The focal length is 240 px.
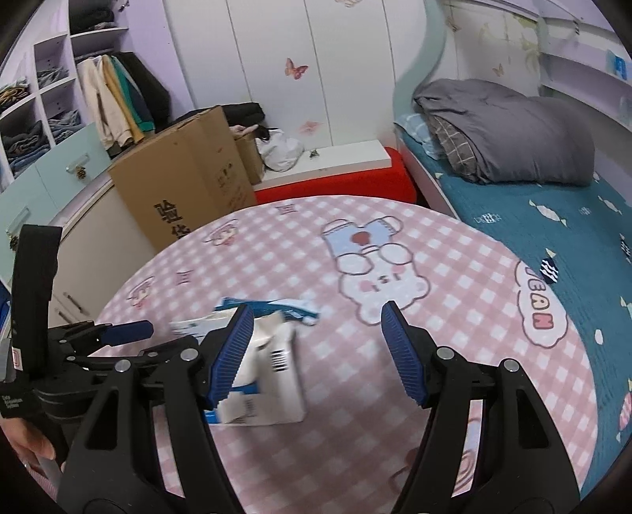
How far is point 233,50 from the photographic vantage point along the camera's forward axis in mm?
926

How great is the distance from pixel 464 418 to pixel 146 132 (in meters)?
1.253

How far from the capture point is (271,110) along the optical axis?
1.180m

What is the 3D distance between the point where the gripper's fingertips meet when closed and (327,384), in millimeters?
60

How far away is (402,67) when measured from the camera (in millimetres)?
981

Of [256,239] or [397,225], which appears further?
[256,239]

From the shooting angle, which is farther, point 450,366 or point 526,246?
point 526,246

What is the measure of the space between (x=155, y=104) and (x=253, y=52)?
56.5 centimetres

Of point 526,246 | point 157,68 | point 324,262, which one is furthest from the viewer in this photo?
point 157,68

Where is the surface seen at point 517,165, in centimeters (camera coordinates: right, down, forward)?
(70.5, -27.7, 61.3)

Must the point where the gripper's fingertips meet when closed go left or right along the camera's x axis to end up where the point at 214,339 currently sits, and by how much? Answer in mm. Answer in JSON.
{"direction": "left", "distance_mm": 42}

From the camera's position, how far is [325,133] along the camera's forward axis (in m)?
1.269

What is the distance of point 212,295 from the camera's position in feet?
0.739

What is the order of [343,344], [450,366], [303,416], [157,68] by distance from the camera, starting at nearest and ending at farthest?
[450,366]
[303,416]
[343,344]
[157,68]

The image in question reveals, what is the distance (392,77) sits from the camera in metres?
1.030

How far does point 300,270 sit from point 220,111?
89.0 centimetres

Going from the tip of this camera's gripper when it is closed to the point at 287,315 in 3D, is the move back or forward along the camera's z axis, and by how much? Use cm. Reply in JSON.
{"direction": "forward", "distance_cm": 5.2}

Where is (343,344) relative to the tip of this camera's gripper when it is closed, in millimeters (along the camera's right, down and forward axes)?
(17, 36, 35)

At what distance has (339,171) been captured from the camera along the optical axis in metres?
1.103

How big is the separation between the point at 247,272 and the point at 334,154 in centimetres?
108.9

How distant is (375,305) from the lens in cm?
18.3

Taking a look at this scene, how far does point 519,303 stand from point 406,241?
0.124 m

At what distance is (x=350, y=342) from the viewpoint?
0.165 metres

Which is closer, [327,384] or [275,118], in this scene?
[327,384]

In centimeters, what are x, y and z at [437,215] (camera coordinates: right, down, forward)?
(13.0, -3.1, 24.3)

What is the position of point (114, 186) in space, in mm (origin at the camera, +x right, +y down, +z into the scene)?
(-828, -233, 715)

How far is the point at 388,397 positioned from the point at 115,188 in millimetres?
1105
